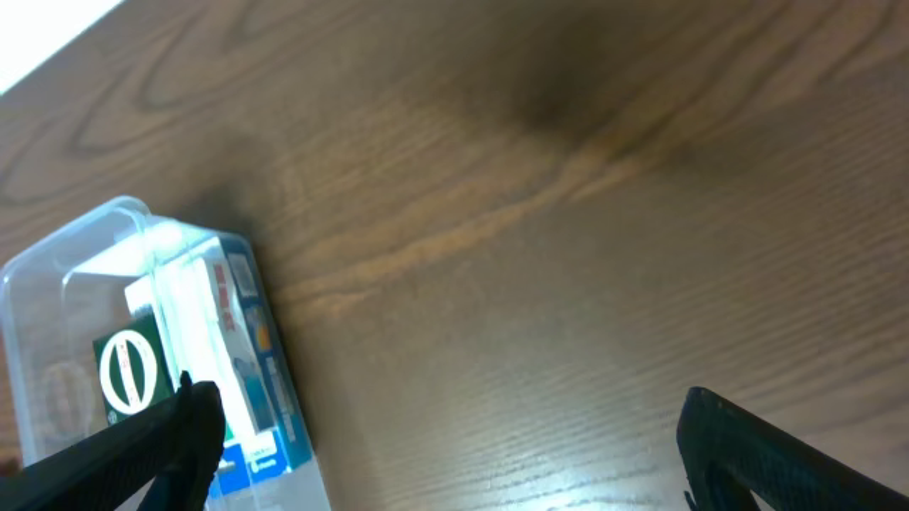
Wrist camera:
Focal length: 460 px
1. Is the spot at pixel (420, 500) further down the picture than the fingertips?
Yes.
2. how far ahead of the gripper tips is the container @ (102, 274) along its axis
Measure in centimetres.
22.2 centimetres.
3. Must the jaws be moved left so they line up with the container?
Yes.
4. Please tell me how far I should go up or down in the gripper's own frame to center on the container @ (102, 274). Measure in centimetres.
Down: 8.1 centimetres.
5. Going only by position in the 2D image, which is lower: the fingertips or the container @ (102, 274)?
The fingertips.
